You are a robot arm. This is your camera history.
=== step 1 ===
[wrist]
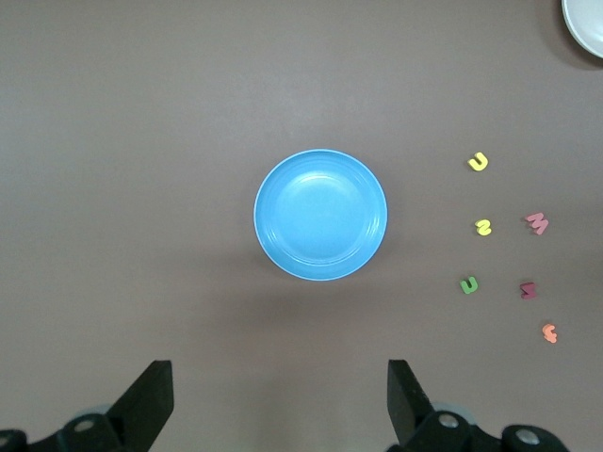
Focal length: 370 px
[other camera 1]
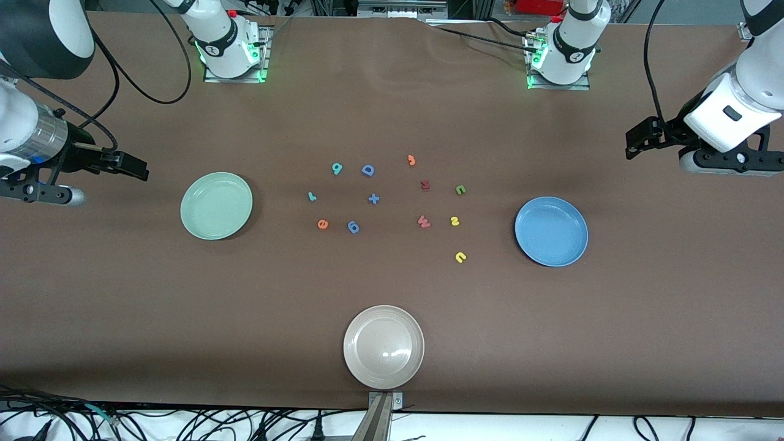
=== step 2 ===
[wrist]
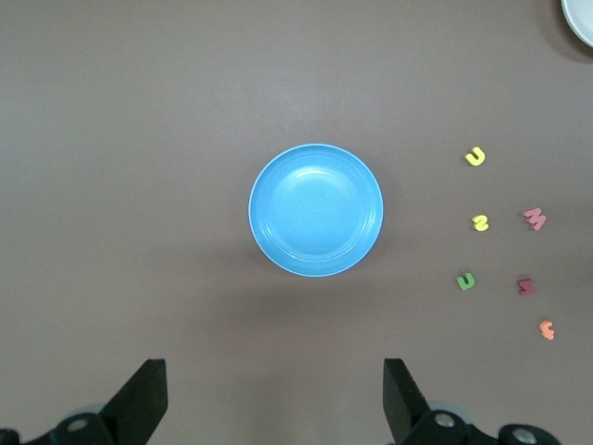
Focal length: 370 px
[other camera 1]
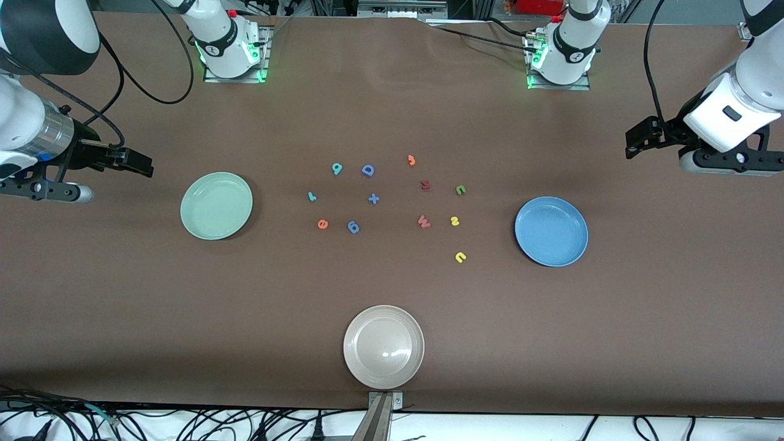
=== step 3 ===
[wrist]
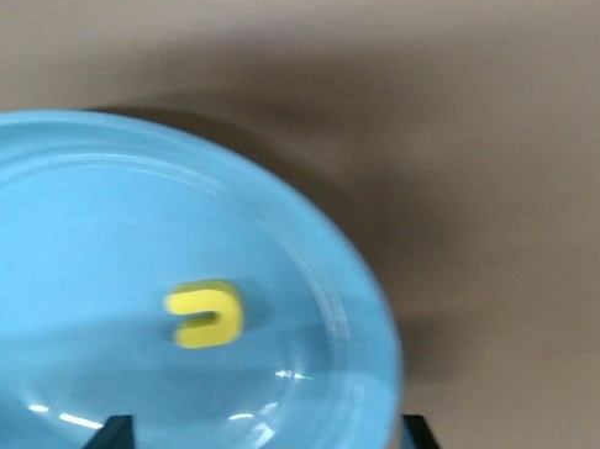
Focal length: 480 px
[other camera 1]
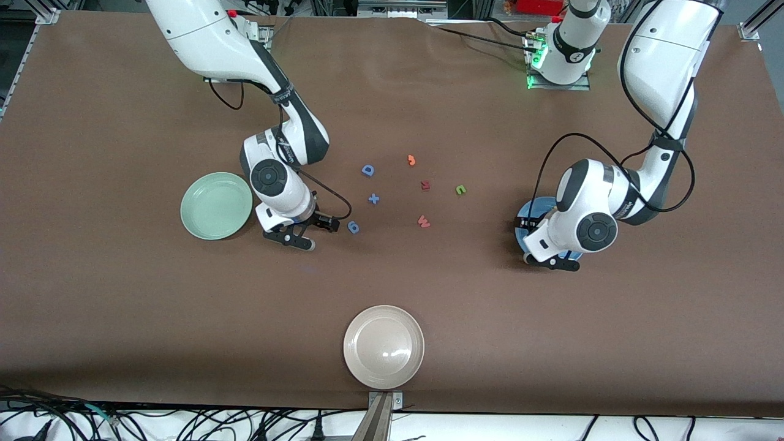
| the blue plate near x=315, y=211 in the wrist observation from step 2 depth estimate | 56 centimetres |
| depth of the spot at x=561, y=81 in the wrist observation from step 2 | 54 centimetres |
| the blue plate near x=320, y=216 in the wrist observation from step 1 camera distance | 56 centimetres |
